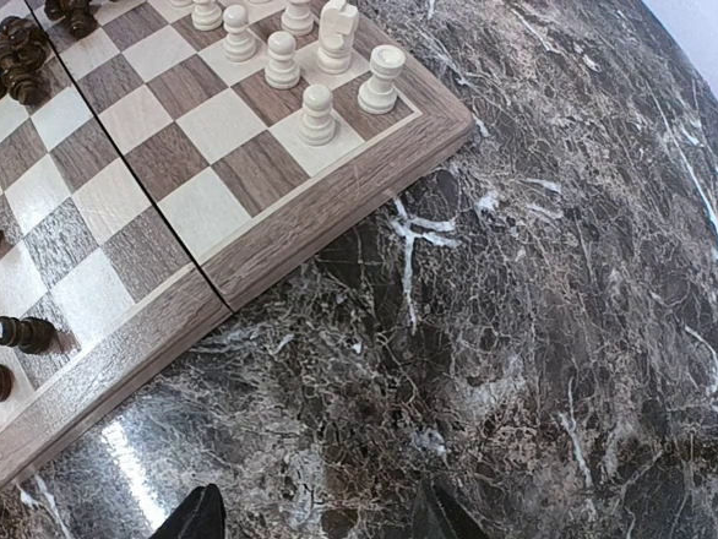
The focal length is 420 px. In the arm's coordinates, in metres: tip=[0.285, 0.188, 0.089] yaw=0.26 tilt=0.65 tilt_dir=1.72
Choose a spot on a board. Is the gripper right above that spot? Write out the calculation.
Board: at (292, 208)
Spot straight below the gripper: (304, 453)
Error right in the image ≈ -0.006 m
Error up in the image ≈ 0.099 m
Image right, in the arm's axes = (cos(yaw), sin(yaw)) = (cos(0.26), sin(0.26)) = (0.966, 0.257)
Image up, in the arm's axes = (-sin(yaw), cos(yaw)) = (-0.257, 0.966)
Move = error right × image right + error up × image up = -0.006 × (0.966, 0.257) + 0.099 × (-0.257, 0.966) = (-0.031, 0.094) m
New position = tip + move = (0.285, 0.188) + (-0.031, 0.094) = (0.254, 0.282) m
Distance to move = √((-0.031)² + 0.094²) = 0.099 m
Lined up (within 0.02 m)? 0.099 ≥ 0.02, so no
